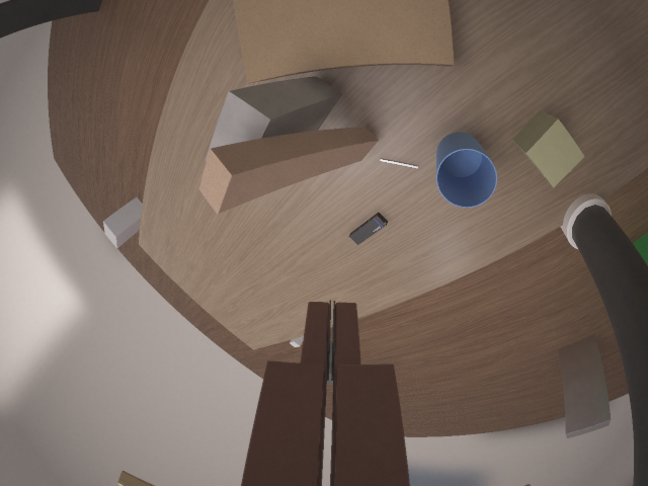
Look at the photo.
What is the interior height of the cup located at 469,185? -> 3.3 inches
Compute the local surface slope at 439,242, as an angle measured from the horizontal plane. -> 0°
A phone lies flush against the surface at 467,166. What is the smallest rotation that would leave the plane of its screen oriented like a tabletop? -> 0°
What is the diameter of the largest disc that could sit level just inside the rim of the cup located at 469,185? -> 2.6 inches
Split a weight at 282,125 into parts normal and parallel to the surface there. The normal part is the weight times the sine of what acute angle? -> 0°
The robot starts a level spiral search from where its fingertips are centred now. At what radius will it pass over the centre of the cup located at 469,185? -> 3.2 inches
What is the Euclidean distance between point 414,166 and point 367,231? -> 5.2 inches
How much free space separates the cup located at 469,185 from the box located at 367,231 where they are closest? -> 4.7 inches
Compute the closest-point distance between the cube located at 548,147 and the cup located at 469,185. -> 1.8 inches
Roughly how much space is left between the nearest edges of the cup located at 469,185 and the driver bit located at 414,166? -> 1.1 inches
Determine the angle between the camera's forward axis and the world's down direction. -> 44°
